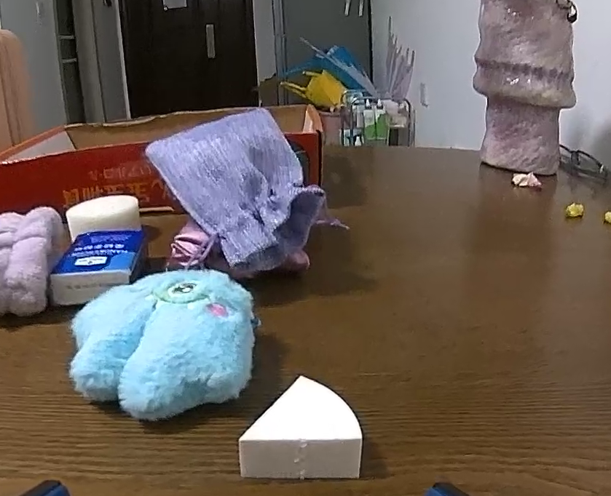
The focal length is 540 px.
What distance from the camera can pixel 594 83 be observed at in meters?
0.80

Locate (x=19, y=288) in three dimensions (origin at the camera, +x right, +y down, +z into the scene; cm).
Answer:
(-17.0, 1.9, 29.3)

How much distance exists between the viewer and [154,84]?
4800 millimetres

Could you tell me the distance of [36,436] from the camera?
0.677 ft

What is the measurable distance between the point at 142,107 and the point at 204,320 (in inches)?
199.69

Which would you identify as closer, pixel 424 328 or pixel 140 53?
pixel 424 328

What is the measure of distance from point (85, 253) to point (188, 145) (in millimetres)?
99

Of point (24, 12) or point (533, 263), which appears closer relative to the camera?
point (533, 263)

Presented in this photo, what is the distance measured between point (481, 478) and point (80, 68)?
14.350 ft

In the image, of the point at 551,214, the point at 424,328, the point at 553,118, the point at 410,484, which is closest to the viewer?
the point at 410,484

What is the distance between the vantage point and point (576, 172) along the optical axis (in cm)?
70.7

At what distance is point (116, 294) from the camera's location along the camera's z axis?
0.25 meters

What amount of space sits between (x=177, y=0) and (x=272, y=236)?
4.92 meters

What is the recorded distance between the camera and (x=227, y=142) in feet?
1.13

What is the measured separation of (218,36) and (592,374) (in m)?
4.95

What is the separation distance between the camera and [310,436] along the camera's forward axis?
7.14 inches

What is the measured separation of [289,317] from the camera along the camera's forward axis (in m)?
0.31

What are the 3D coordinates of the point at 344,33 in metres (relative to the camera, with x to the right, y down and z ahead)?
(0.248, -1.292, 3.060)

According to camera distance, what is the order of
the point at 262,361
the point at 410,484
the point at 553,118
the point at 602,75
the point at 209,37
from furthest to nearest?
the point at 209,37 > the point at 602,75 > the point at 553,118 > the point at 262,361 > the point at 410,484

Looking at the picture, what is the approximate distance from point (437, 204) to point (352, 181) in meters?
0.11

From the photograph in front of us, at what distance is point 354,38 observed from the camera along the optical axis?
3073 mm

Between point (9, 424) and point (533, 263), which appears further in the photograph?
point (533, 263)

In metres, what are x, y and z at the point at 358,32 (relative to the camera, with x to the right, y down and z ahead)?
(0.334, -1.302, 3.063)
